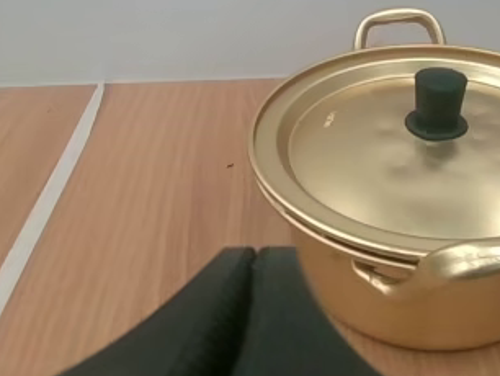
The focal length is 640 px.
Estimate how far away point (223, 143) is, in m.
0.424
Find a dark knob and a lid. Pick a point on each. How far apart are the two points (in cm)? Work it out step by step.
Dark knob: pixel (437, 121), depth: about 27.9 cm
Lid: pixel (404, 151), depth: about 27.5 cm
Difference across the image: about 2.0 cm
Depth difference = 27.9 - 27.5 = 0.4 cm
Distance = sqrt(difference across the image^2 + depth difference^2) = sqrt(2.0^2 + 0.4^2) = 2.0 cm
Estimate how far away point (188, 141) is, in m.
0.426
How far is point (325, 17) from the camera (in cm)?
47.9
